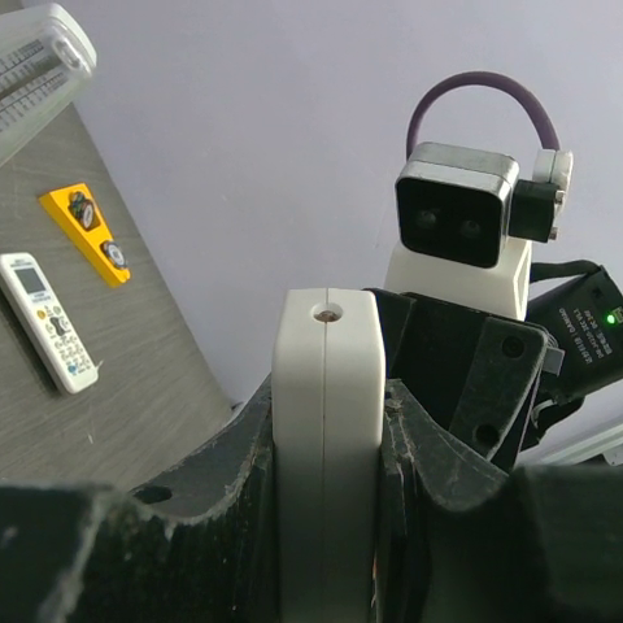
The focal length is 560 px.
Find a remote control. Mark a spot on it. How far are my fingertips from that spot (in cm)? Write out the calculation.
Where the fingertips would meet: at (335, 382), depth ~ 14.9 cm
Remote control: at (17, 269), depth ~ 47.4 cm
Ahead = object depth - fingertip depth = 47.4 - 14.9 = 32.5 cm
Right of the fingertips ~ -27.8 cm
Down from the fingertips ~ -5.6 cm
Distance = sqrt(ahead**2 + right**2 + down**2) = sqrt(32.5**2 + (-27.8)**2 + (-5.6)**2) = 43.1 cm
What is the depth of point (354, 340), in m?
0.10
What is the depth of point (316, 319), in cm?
10.6
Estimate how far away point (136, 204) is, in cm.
85.7
